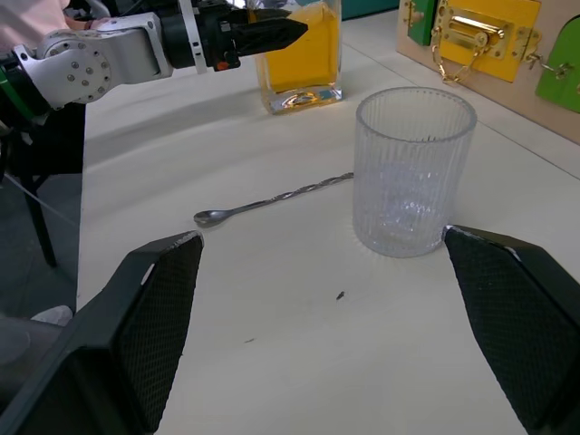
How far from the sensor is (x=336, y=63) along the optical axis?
39.2 cm

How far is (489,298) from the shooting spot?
3.21 inches

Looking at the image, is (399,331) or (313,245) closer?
(399,331)

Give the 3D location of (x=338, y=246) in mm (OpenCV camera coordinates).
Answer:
(35, 24, 259)

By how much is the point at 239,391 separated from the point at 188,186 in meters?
0.19

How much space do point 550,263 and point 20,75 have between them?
38.4 cm

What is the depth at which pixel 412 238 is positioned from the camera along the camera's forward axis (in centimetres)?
23.7

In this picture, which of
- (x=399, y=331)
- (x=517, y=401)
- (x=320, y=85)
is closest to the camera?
(x=517, y=401)

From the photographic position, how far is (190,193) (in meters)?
0.31

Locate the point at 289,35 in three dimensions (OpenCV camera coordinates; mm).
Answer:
(0, -173, 345)

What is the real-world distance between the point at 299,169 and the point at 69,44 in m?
0.23

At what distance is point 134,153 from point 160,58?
0.326 feet

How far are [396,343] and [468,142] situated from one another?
119 millimetres

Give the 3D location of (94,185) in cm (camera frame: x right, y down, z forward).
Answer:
(-18.2, -2.6, 32.9)

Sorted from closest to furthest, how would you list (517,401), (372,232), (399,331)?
(517,401), (399,331), (372,232)

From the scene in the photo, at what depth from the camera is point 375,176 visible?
0.22 metres

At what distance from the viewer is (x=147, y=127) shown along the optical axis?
0.41 metres

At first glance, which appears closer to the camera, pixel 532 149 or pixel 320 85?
pixel 532 149

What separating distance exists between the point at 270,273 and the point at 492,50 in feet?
1.08

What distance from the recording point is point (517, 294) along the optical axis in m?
0.07

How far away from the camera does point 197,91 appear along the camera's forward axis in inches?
18.38

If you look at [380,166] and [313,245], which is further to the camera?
[313,245]

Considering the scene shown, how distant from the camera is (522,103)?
356 mm
